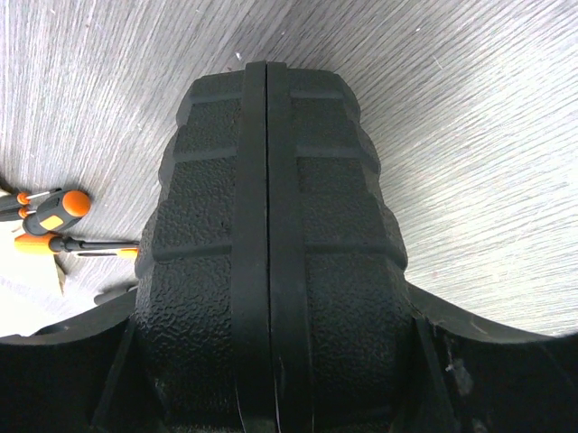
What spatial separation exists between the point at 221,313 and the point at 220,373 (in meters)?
0.013

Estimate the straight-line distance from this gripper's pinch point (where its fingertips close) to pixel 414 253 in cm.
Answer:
11.4

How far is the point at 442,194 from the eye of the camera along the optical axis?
0.186 meters

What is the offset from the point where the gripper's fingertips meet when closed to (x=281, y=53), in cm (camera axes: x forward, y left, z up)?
(1.2, -0.1, 9.4)

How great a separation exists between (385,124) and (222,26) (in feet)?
0.290

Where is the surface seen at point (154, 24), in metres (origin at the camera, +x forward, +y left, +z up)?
(0.173, 0.064, 0.096)

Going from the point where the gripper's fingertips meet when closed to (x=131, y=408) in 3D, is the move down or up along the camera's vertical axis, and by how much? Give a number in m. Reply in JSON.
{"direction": "down", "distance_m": 0.024}

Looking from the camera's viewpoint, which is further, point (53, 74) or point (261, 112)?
point (53, 74)

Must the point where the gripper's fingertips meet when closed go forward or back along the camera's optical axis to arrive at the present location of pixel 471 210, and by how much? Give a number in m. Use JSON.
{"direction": "forward", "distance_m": 0.037}

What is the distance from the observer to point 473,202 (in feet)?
0.600

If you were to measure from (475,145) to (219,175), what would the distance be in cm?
12.7

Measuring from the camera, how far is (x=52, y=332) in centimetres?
7.1

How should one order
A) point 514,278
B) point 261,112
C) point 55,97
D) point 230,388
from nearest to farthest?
point 230,388, point 261,112, point 514,278, point 55,97

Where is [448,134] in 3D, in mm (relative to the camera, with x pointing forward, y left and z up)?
(162, -76, 40)

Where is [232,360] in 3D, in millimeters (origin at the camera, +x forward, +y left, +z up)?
(75, 11, -30)

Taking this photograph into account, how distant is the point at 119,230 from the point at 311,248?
305mm

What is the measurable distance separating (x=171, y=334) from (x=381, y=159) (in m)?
0.142

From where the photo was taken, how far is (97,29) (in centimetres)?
18.6

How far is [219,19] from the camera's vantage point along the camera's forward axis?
160 millimetres

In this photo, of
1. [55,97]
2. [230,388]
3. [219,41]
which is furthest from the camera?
[55,97]

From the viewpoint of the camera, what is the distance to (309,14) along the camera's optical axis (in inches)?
5.75

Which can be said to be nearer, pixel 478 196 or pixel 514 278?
pixel 478 196

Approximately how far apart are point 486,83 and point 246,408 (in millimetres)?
147

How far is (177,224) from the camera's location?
8.7 cm

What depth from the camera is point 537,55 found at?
0.129 meters

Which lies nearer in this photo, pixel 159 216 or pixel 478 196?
pixel 159 216

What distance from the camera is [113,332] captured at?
72mm
